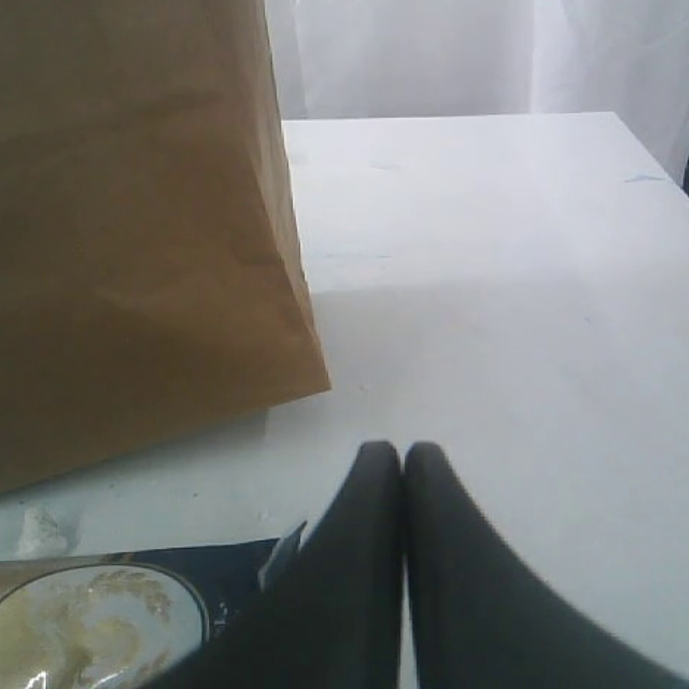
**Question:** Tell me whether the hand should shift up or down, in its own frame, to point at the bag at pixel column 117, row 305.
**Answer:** Go down.

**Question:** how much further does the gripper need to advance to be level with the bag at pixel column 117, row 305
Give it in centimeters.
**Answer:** Approximately 15.8 cm.

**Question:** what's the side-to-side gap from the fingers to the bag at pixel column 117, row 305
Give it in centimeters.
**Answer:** Probably 10.1 cm left.

